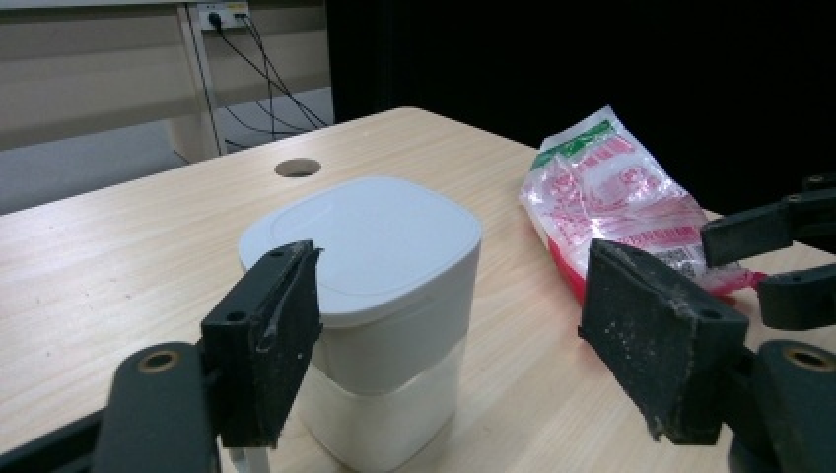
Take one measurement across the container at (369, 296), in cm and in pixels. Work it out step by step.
Physical span ~ 12.7 cm
Edges: (339, 186), (432, 436)
Apparent span = sqrt((432 - 339)**2 + (436 - 186)**2) = 267 px
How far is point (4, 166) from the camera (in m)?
1.807
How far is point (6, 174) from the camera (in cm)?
174.8
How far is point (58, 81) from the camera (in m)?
1.260
